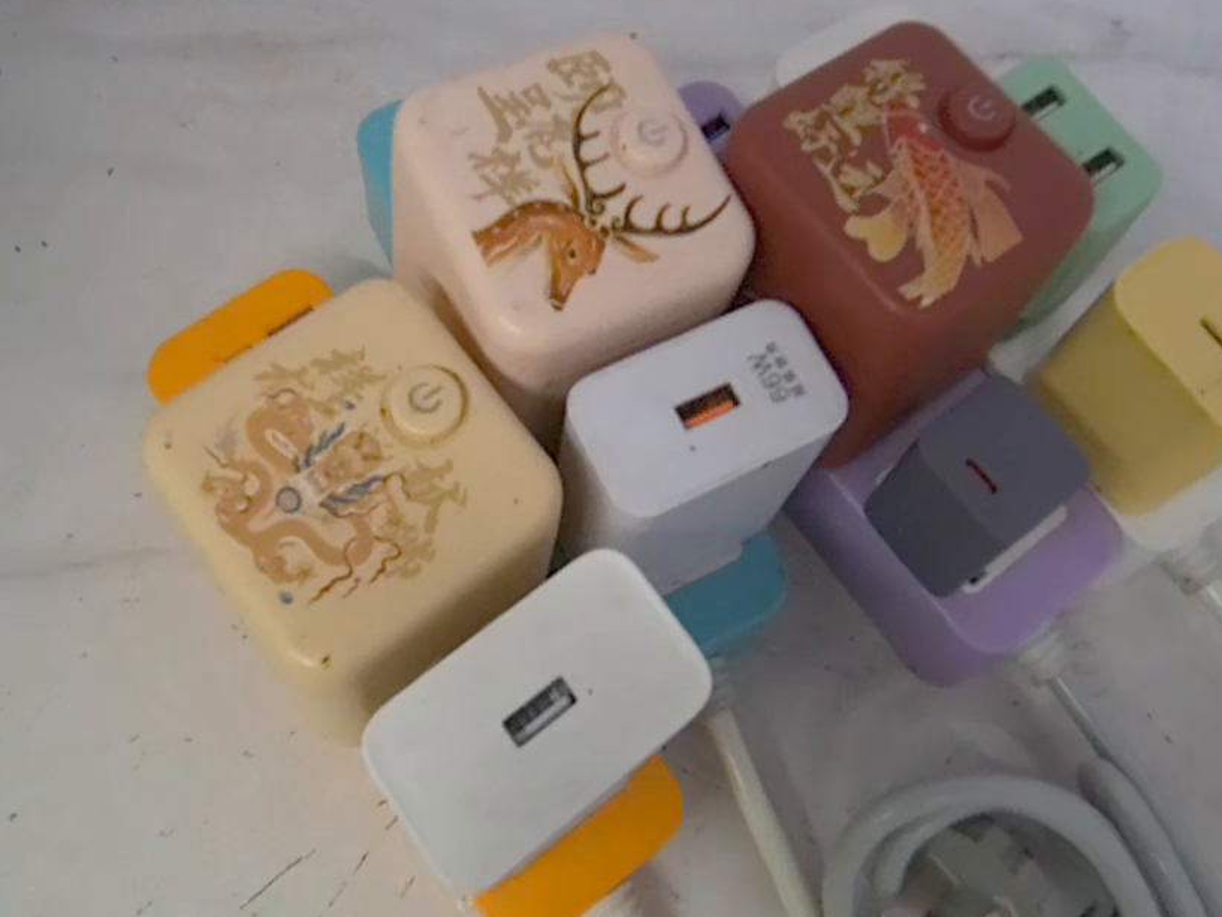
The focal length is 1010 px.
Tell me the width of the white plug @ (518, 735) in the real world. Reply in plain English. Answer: The span of the white plug @ (518, 735) from edge to edge is 3.3 cm.
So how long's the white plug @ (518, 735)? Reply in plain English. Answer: The longest measurement of the white plug @ (518, 735) is around 5.4 cm.
